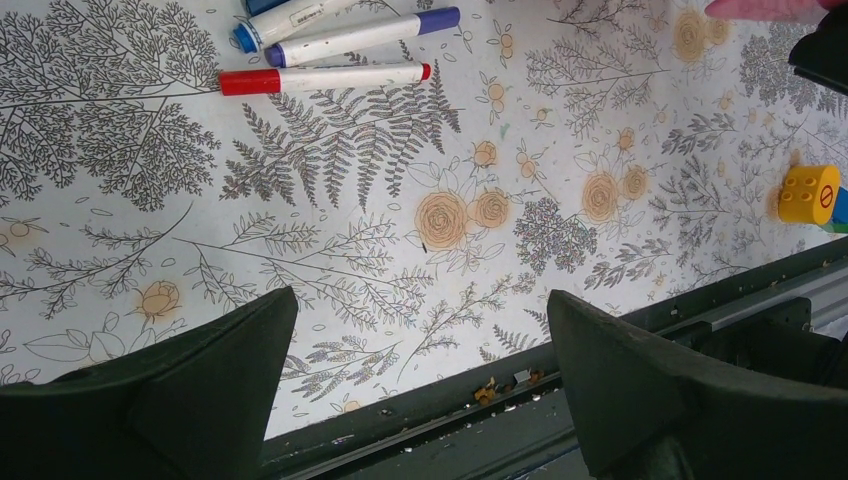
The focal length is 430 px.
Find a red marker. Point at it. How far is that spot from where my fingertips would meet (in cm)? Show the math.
Where the fingertips would meet: at (419, 298), depth ≈ 14.9 cm
Red marker: at (272, 80), depth ≈ 23.2 cm
Ahead = object depth - fingertip depth = 23.2 - 14.9 = 8.3 cm
Right of the fingertips ≈ -8.1 cm
Down from the fingertips ≈ -10.8 cm
Distance = √(ahead² + right² + down²) = √(8.3² + (-8.1)² + (-10.8)²) = 15.8 cm
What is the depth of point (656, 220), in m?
0.386
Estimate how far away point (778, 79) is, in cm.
43.9
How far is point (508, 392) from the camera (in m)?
0.356
